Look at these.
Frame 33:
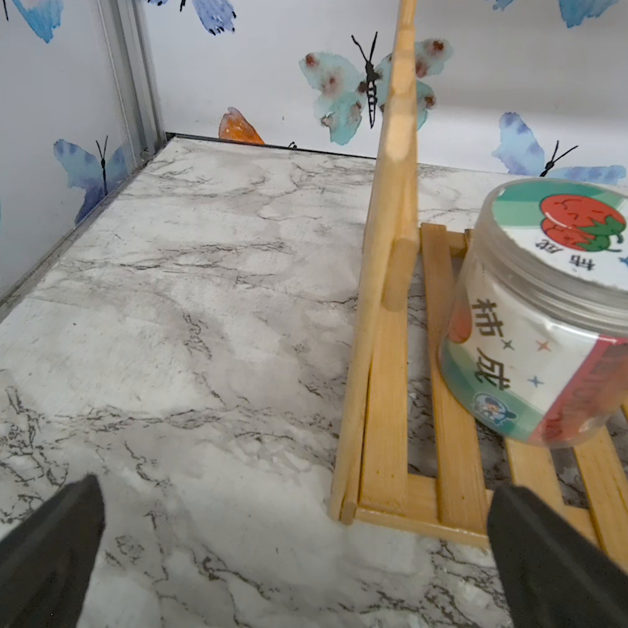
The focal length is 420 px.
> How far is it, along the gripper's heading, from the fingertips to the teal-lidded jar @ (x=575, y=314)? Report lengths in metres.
0.062 m
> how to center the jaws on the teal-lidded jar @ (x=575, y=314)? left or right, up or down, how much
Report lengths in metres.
0.099 m to the right, then 0.008 m up
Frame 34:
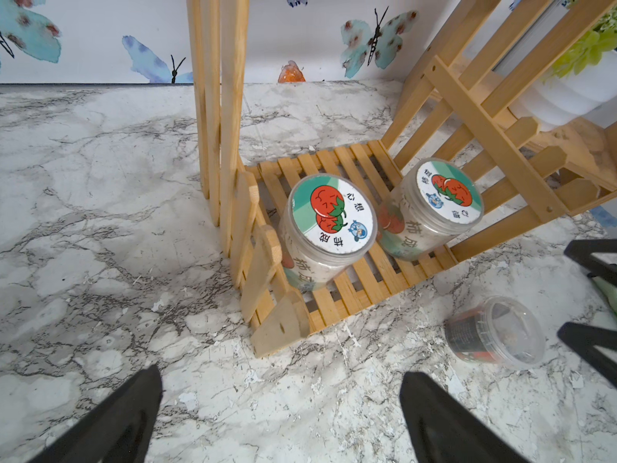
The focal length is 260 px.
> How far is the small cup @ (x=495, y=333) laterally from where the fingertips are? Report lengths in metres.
0.219 m to the right
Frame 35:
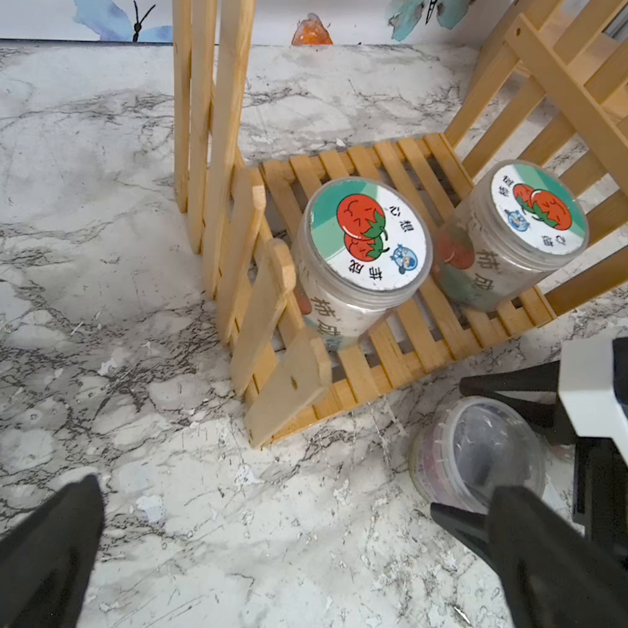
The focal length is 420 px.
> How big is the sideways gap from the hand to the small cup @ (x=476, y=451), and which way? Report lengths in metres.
0.112 m to the right
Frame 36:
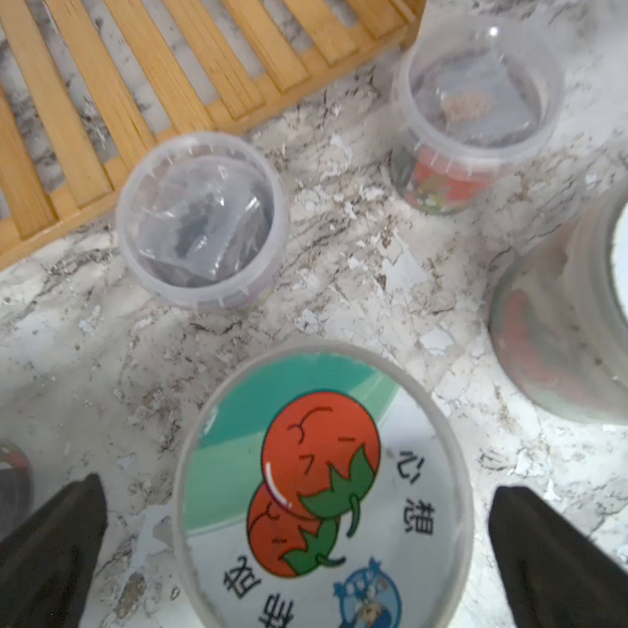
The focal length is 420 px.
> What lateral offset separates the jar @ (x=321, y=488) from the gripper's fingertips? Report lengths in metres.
0.007 m to the right
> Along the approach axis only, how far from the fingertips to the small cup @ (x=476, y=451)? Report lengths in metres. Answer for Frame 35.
0.120 m
